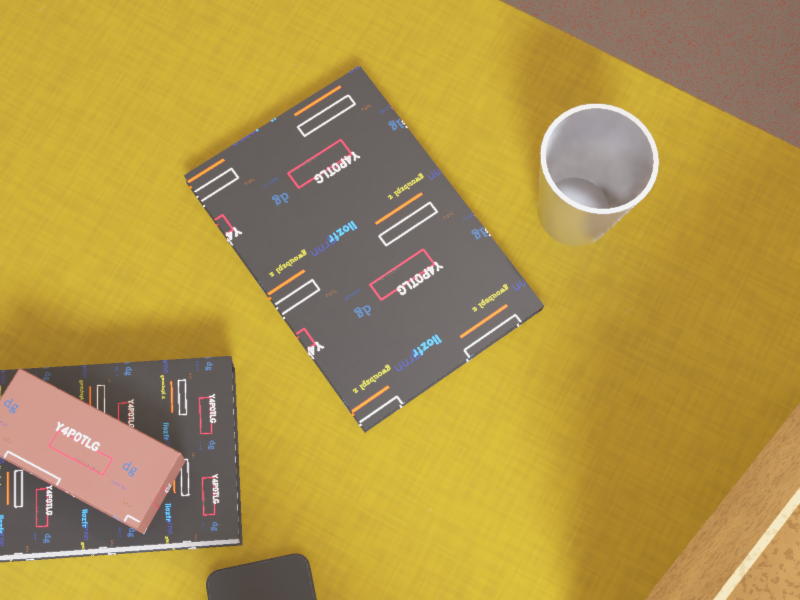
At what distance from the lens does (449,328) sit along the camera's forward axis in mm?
923

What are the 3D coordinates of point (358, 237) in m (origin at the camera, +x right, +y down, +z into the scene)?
(-0.029, -0.043, 0.940)

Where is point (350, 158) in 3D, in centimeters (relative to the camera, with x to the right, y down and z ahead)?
(-3.5, -10.0, 95.6)

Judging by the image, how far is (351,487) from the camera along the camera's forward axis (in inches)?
35.47

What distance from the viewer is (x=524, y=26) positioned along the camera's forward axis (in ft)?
3.30

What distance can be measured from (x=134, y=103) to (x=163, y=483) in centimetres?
29.5

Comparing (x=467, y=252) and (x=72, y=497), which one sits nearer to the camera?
(x=72, y=497)

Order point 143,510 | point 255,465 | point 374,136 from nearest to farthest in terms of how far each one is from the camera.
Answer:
point 143,510, point 255,465, point 374,136

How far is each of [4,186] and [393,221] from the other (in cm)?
27.5

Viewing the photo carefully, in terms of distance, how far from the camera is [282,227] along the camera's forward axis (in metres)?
0.94

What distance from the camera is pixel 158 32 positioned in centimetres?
99.2

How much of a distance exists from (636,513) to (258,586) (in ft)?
0.84

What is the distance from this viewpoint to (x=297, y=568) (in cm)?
87.6

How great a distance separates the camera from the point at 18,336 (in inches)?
36.26

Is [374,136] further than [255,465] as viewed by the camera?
Yes

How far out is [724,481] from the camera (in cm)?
91.3

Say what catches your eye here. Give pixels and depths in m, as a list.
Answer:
- book (363, 247): 0.938 m
- box (85, 451): 0.835 m

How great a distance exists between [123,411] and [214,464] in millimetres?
69
